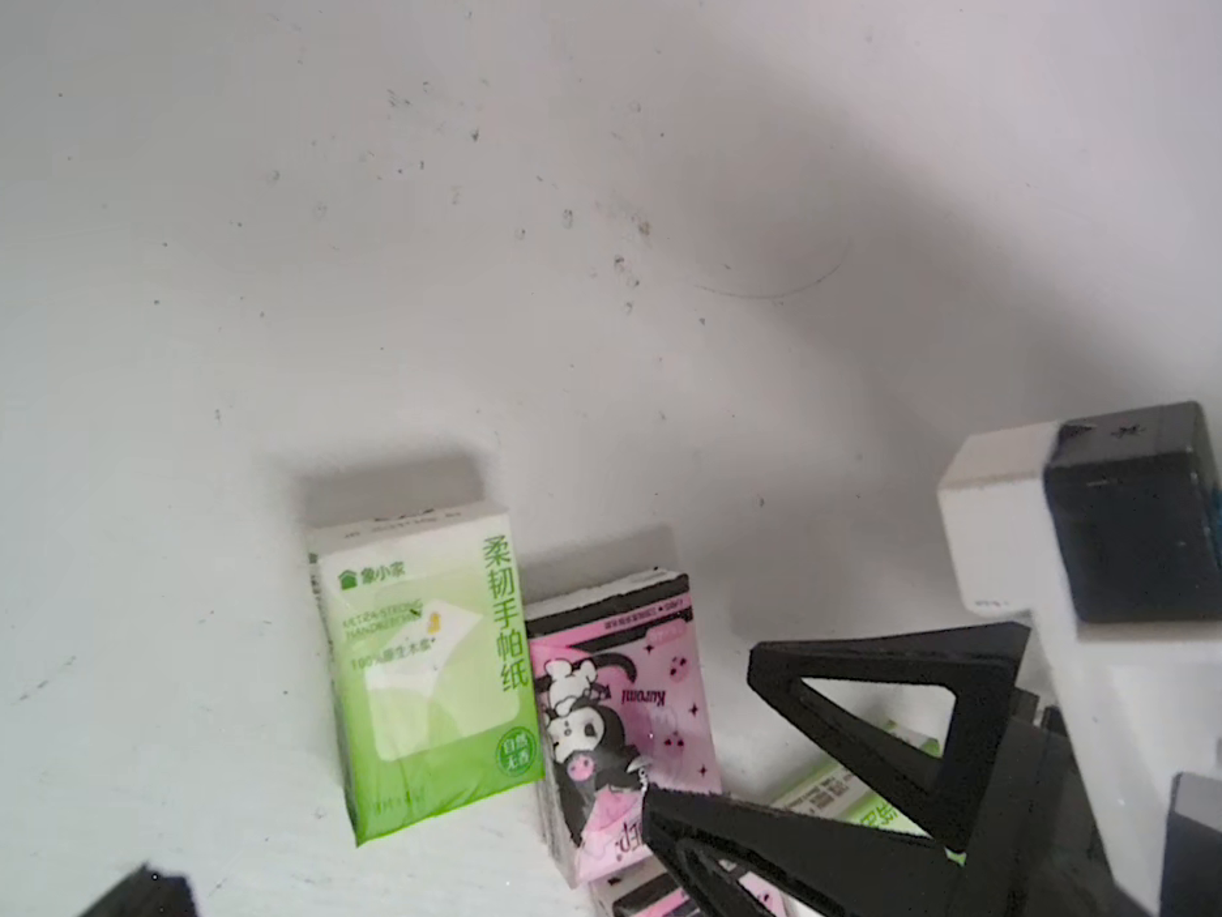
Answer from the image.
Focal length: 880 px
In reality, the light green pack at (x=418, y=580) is 5.0 centimeters wide.
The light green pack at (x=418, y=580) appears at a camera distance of 23.1 centimeters.
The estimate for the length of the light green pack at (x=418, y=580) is 7.4 centimeters.
